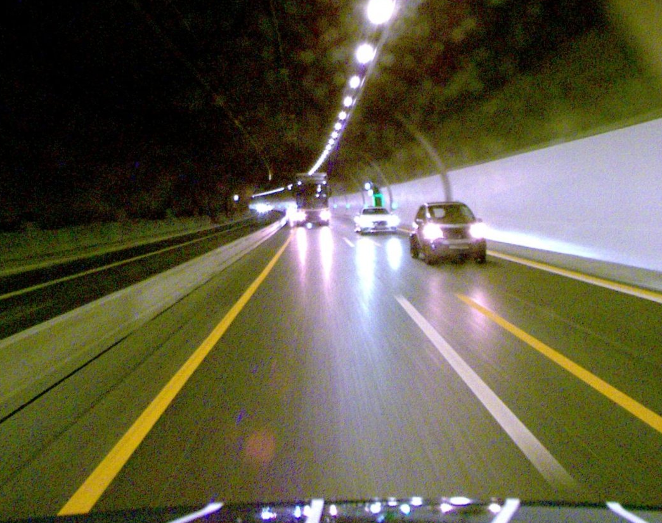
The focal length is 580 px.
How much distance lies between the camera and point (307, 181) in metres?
43.7

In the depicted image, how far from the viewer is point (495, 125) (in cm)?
1939

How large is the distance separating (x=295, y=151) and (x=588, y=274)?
5613cm

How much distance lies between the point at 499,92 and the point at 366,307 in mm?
10991

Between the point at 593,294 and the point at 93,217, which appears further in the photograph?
the point at 93,217

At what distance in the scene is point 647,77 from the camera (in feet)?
35.4

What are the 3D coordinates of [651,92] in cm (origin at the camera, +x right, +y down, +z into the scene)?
(611, -323, 1088)

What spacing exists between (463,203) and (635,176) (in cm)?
1494

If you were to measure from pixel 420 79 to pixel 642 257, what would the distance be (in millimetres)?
12031

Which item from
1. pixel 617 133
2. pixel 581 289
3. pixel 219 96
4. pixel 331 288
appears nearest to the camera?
pixel 581 289

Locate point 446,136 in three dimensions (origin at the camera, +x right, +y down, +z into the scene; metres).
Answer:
(5.23, -5.66, 25.74)

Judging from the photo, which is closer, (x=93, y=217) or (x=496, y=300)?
(x=496, y=300)

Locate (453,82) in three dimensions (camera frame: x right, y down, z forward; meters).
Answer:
(4.19, -6.12, 19.31)

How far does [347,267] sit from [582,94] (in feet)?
22.7

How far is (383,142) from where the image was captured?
128 feet

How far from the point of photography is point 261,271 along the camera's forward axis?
1488 cm

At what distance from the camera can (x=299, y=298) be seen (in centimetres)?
1049

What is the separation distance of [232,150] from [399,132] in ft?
66.8

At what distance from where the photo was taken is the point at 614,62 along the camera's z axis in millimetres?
11297

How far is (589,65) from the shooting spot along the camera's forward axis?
12088mm

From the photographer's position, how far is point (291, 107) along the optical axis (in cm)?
3768

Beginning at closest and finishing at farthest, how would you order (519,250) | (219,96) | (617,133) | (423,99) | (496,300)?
(496,300) < (617,133) < (519,250) < (423,99) < (219,96)

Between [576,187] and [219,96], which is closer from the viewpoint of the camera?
[576,187]
